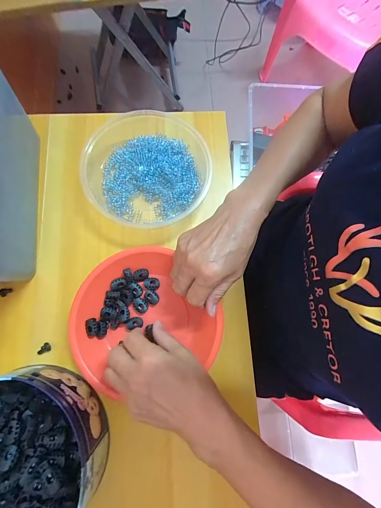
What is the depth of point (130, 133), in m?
0.34
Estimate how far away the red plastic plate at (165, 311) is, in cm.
32.9
